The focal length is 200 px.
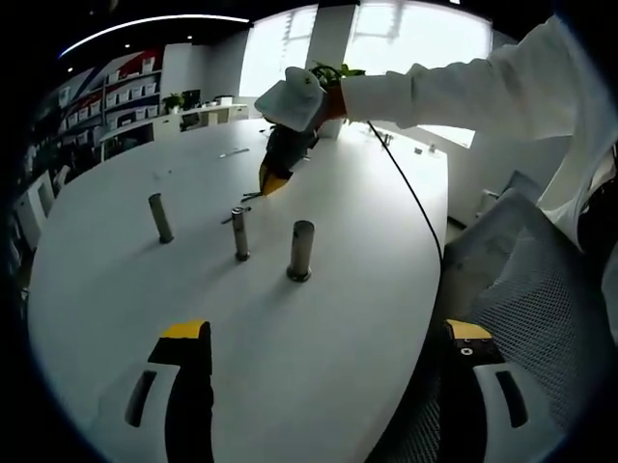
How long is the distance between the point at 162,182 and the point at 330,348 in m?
0.46

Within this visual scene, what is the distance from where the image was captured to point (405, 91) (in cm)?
20.0

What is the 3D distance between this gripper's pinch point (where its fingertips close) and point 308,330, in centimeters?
6.6

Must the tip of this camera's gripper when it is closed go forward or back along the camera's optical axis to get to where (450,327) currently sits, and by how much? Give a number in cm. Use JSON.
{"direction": "back", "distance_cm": 2.4}

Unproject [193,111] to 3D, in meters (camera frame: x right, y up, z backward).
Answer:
(-1.989, 1.923, -2.236)

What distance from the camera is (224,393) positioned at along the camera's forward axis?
0.11m

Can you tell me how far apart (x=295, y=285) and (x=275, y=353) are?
7.8 centimetres

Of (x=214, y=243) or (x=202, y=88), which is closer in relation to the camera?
(x=214, y=243)

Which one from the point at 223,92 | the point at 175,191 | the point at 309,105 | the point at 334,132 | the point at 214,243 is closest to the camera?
the point at 309,105

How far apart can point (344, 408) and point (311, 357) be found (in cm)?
5.5

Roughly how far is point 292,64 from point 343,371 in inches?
146.34

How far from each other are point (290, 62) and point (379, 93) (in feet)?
11.49

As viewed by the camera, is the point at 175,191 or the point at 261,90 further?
the point at 261,90

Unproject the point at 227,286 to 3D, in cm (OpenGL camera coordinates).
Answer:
(-9.9, -5.4, -19.2)

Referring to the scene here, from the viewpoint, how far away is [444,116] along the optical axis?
0.21 m

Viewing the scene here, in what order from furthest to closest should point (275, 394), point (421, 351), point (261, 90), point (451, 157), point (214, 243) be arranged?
point (261, 90) > point (451, 157) > point (214, 243) > point (421, 351) > point (275, 394)

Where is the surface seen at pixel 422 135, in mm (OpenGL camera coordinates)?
(1135, 1129, -1891)

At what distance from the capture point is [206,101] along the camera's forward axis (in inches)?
106.25

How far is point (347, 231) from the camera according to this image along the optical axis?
301 millimetres

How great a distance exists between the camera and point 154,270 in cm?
18.0

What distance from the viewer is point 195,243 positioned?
9.01 inches

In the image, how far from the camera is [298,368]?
0.14m

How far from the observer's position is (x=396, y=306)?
0.21 meters

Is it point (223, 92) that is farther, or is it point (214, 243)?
point (223, 92)

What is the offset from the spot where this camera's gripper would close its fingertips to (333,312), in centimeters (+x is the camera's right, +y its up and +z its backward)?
(0.8, -1.8, -7.7)

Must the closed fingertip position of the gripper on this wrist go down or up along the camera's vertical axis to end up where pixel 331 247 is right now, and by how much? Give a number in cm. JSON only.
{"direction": "up", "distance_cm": 4.2}

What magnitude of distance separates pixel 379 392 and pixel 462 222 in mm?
2521
